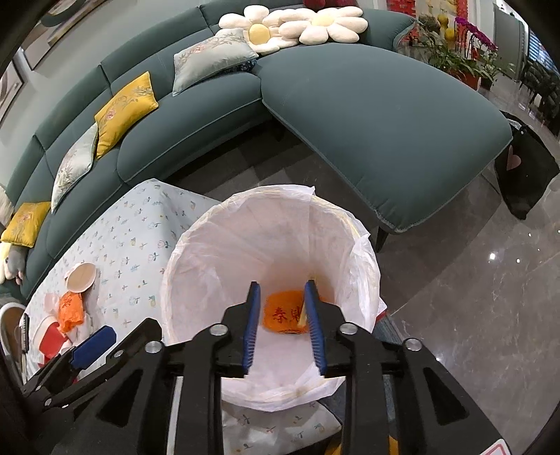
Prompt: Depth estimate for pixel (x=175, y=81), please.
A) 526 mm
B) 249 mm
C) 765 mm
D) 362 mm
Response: C

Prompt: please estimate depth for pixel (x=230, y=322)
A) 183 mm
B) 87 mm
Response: B

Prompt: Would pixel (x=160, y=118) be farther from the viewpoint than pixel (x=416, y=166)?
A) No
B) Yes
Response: B

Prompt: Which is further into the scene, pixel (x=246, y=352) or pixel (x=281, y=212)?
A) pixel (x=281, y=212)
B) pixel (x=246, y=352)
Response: A

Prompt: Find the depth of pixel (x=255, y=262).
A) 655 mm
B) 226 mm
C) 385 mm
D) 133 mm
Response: C

